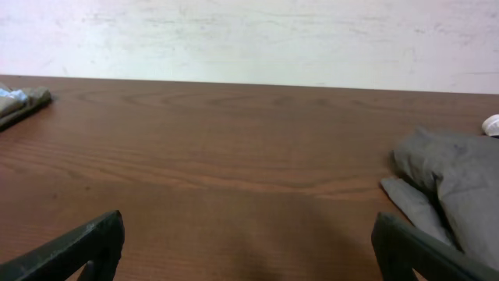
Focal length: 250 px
Please estimate how far the grey fabric at (449,161) lies ahead of the gripper tips along its pointing axis.
17.5 centimeters

Where is the grey fabric at (449,161) left-right relative to the gripper fingers, and how far?
22.5 centimeters to the right

